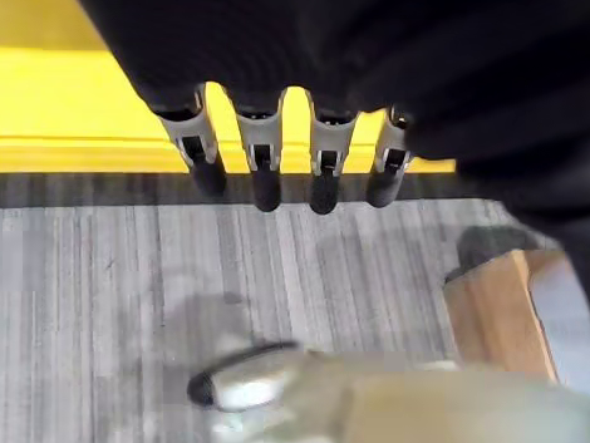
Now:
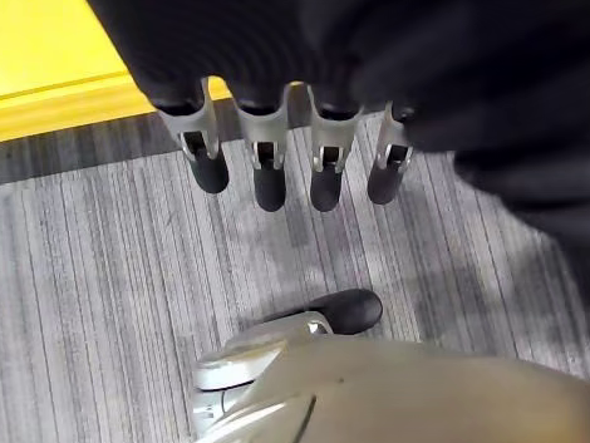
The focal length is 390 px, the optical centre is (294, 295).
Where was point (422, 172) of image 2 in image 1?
[344, 252]
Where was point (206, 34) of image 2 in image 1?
on the gripper
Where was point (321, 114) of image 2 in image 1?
on the gripper
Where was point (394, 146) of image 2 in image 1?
on the gripper
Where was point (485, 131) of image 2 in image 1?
on the gripper
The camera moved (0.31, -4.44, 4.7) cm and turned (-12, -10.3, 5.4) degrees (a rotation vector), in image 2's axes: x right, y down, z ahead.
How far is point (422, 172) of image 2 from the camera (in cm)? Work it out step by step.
Same point in image 1: (344, 252)
Lens distortion: small
Without the rotation = (344, 252) rotated by (12, 10.3, -5.4) degrees = (413, 154)
Parallax in y = 154 - 172 = -18 px
Pixels from centre = 154 - 295 = -141 px
Depth = (focal length * move down - pixels from centre * move ahead) / parallax = (390 * (-4.44) - (-141) * 4.7) / (-18) = (-1731.6 - (-662.7)) / (-18) = -1068.9 / (-18) = 59.4 cm
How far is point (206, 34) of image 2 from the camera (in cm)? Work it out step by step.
Same point in image 1: it moves with the camera, so can't triangulate
Depth ≈ 7.0 cm
